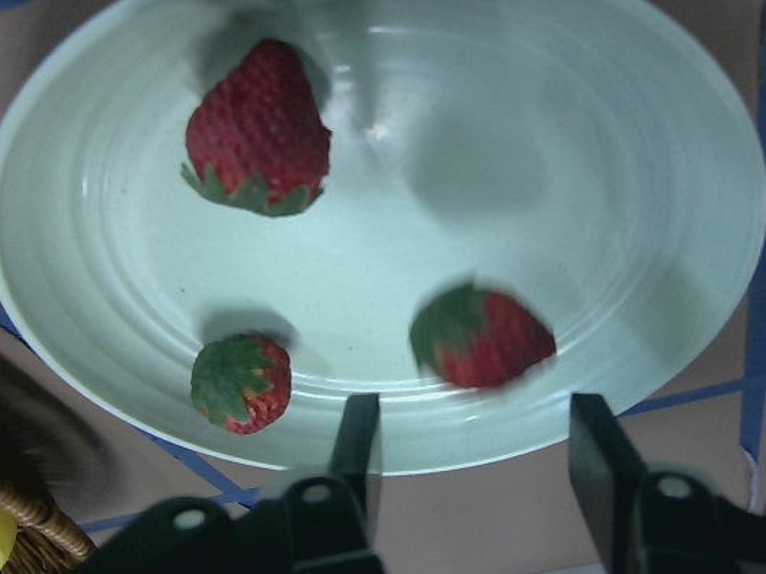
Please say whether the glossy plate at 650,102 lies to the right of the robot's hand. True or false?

True.

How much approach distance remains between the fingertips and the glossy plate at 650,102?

Roughly 11 millimetres.

